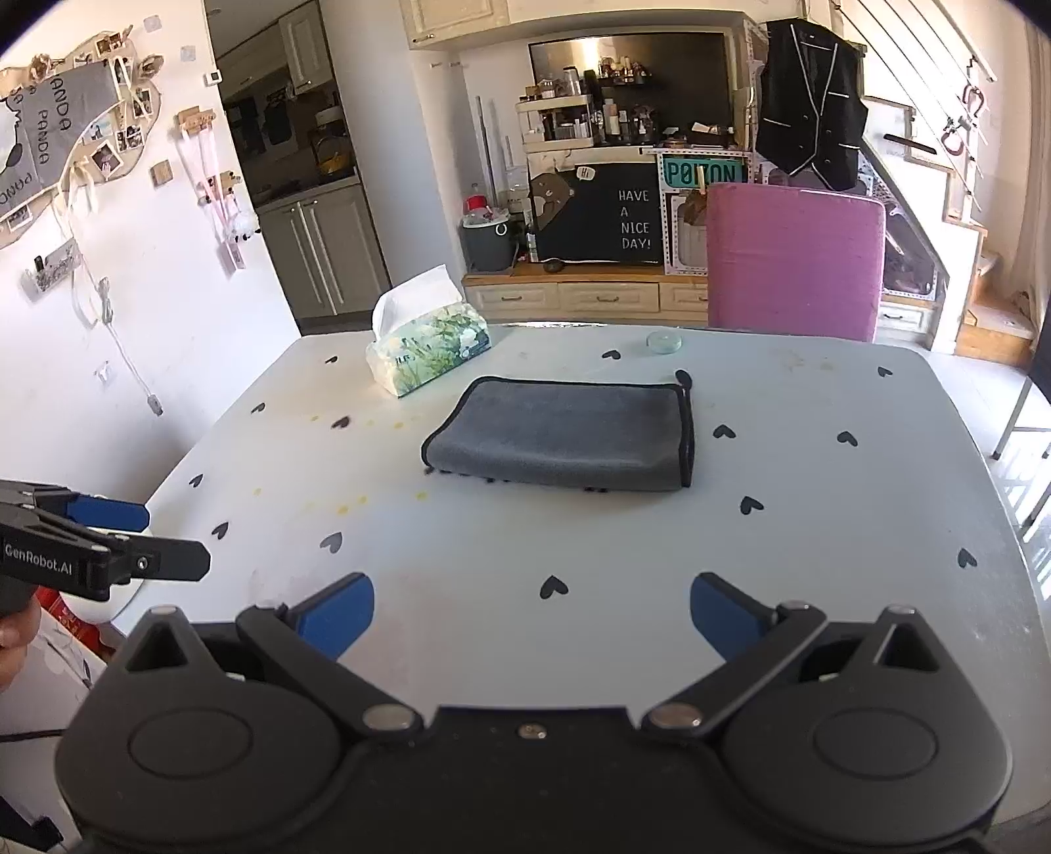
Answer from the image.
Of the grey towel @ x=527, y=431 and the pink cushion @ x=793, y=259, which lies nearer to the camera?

The grey towel.

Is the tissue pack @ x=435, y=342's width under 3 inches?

Nope.

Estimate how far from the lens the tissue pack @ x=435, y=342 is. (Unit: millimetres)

686 millimetres.

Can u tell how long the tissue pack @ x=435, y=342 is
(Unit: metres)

0.184 metres.

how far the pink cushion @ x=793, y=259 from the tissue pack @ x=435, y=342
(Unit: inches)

62.1 inches.

